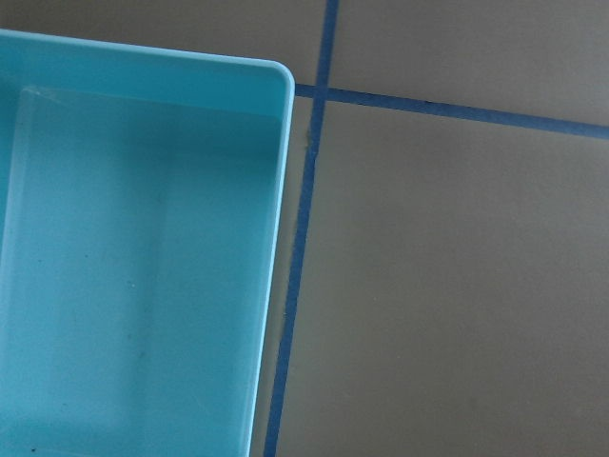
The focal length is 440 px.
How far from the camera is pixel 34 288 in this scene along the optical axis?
0.360 meters

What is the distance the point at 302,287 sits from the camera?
36.3 centimetres

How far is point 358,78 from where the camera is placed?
35.5cm

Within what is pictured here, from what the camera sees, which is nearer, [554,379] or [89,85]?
[89,85]

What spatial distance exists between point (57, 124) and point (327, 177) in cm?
22.3

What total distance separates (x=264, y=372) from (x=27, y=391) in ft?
0.650

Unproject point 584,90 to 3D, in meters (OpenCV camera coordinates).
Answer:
(0.226, -0.110, 0.355)

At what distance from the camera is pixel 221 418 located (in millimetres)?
362

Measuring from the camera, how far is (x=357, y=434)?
36.9 centimetres

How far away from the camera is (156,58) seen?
0.924 ft

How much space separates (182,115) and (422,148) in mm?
195

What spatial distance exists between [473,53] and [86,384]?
415 millimetres

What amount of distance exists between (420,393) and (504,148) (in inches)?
8.42

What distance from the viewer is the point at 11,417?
36.6cm

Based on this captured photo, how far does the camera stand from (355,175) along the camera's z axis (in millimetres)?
359

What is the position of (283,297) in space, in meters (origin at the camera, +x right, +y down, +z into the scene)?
(-0.019, 0.058, 0.363)

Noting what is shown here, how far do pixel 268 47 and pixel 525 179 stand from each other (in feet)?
0.768

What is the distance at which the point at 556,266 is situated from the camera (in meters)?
0.362

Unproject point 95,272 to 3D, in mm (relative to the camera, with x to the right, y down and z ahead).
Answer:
(-170, 37, 357)
